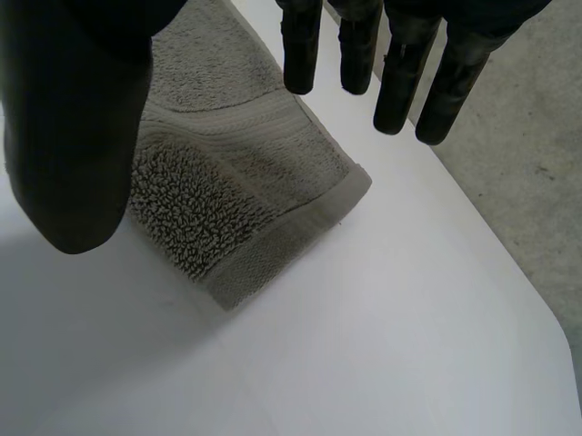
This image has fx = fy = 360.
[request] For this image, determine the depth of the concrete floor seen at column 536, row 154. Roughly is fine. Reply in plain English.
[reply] The camera sees the concrete floor seen at column 536, row 154 at a depth of 0.52 meters.
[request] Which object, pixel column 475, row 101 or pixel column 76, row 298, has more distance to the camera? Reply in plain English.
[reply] Of pixel column 475, row 101 and pixel column 76, row 298, the one with the larger depth is pixel column 475, row 101.
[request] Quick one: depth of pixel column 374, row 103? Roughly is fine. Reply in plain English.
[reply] In this image, the depth of pixel column 374, row 103 is roughly 0.50 meters.
